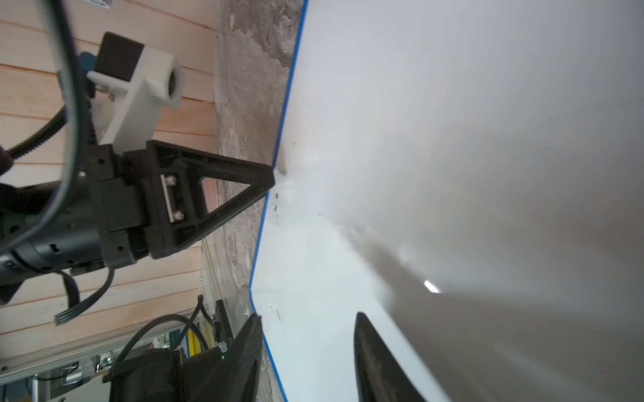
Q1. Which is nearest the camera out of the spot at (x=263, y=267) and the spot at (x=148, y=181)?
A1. The spot at (x=148, y=181)

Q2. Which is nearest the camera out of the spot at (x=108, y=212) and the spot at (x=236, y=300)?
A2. The spot at (x=108, y=212)

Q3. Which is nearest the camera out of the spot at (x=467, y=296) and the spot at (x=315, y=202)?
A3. The spot at (x=467, y=296)

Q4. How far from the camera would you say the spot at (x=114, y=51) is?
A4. 14.3 centimeters

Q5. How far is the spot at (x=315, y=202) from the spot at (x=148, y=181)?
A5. 9.4 centimeters

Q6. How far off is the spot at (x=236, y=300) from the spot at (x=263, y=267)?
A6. 13.3 centimeters

